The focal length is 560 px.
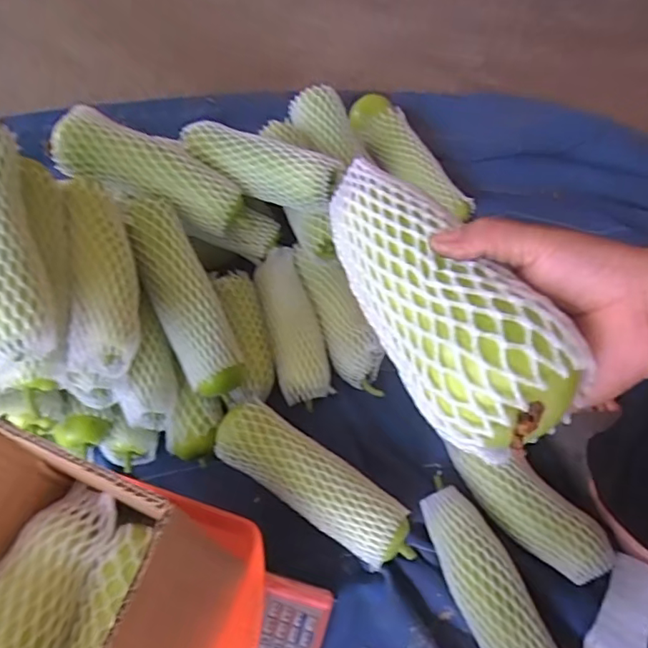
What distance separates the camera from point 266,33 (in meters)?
1.10

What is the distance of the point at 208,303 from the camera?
669 millimetres

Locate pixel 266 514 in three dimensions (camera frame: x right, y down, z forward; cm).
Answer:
(-7.2, 23.6, 67.8)

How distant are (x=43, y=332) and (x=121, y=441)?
0.731 feet

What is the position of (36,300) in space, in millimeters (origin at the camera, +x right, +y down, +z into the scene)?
(-261, -21, 502)

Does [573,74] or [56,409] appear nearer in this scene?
[56,409]

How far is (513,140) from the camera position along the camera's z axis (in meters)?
0.84

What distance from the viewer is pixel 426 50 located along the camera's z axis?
96.6 centimetres

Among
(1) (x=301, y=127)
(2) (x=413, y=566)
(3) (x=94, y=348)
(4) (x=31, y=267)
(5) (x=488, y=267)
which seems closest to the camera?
(5) (x=488, y=267)

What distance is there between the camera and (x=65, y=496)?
43.8cm

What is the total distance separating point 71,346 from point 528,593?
0.54m

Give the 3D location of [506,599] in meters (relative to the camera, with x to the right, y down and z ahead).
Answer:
(0.187, 0.283, 0.565)

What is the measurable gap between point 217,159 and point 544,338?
1.932 ft

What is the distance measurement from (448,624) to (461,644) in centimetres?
2.3

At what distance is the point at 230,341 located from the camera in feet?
2.22

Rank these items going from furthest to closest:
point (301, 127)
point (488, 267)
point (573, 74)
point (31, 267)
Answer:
point (573, 74), point (301, 127), point (31, 267), point (488, 267)

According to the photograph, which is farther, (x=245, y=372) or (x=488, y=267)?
(x=245, y=372)

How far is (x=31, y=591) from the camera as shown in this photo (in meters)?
0.38

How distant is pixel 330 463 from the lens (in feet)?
2.09

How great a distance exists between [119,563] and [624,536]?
1.689 feet

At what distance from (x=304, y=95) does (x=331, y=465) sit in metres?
0.52

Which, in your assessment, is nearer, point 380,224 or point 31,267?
point 380,224

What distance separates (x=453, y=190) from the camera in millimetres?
828
